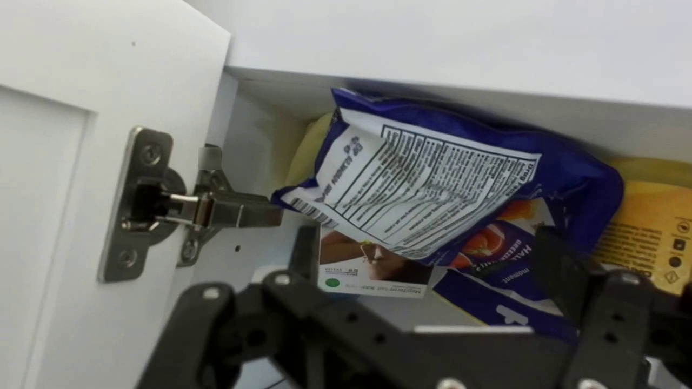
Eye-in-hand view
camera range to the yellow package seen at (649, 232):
17.7 centimeters
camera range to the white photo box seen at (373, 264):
33.4 centimeters
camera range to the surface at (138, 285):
17.8 centimeters
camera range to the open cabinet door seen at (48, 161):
13.6 centimeters
